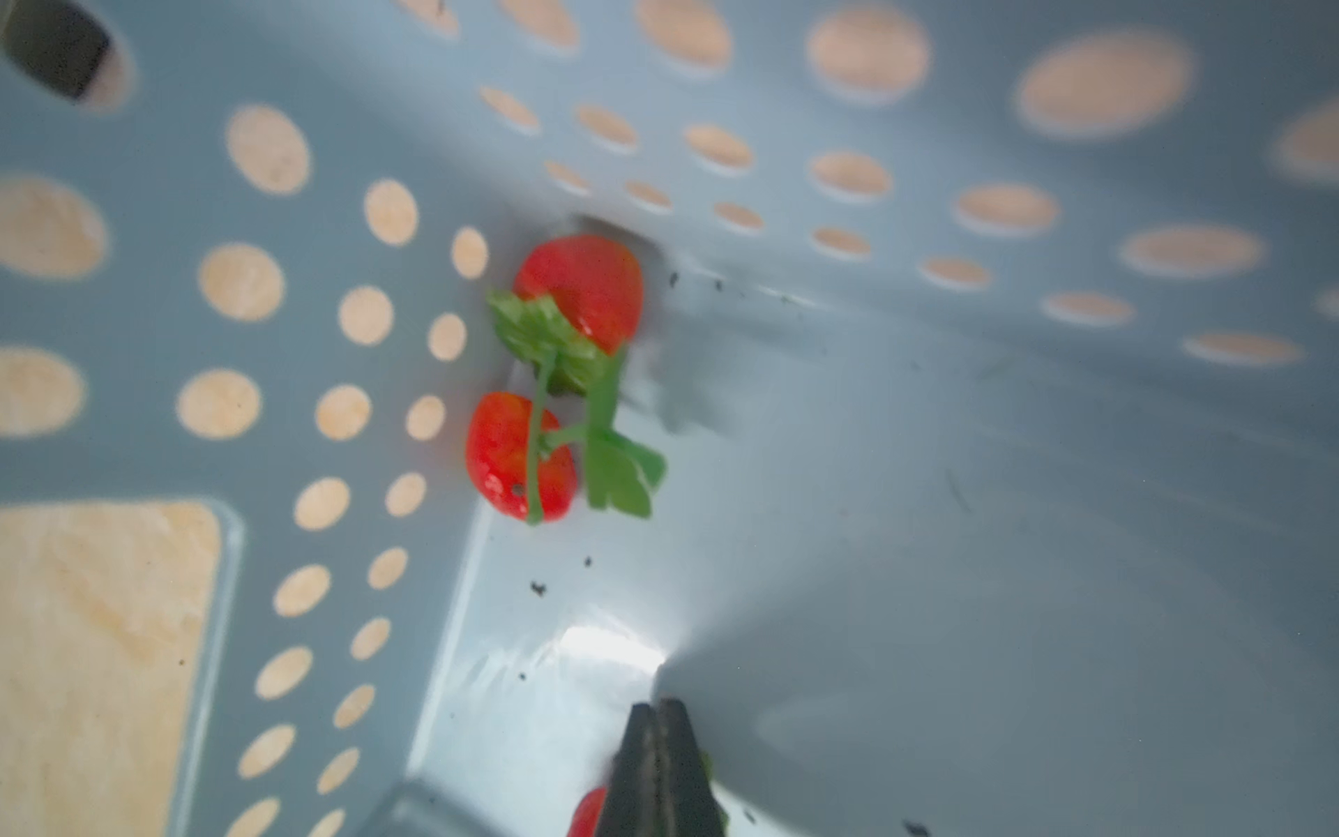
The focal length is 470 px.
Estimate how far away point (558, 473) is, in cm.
9.1
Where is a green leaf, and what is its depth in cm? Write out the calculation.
Pixel: (532, 326)
Opposite edges: (497, 291), (591, 386)
Size in the image = √((591 - 497)² + (386 - 291)²) = 134 px
Actual size ≈ 2.3 cm
Depth = focal length · actual size / size in the image = 470 · 2.3 / 134 = 8.1 cm
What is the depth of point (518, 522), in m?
0.10
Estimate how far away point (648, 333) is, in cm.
9.2
